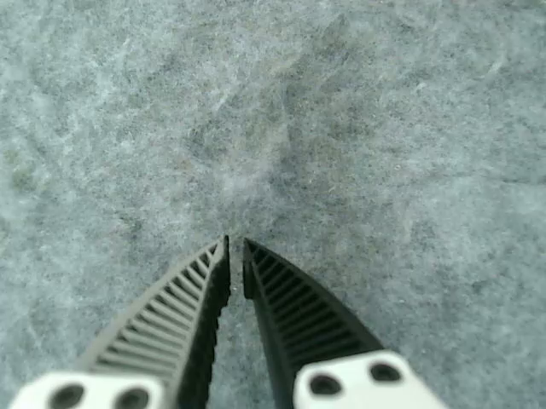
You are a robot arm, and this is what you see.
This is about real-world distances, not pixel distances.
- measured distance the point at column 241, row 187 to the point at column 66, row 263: 7 cm
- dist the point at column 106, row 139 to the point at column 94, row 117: 1 cm
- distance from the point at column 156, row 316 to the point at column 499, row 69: 16 cm
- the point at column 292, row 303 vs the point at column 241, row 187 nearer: The point at column 292, row 303
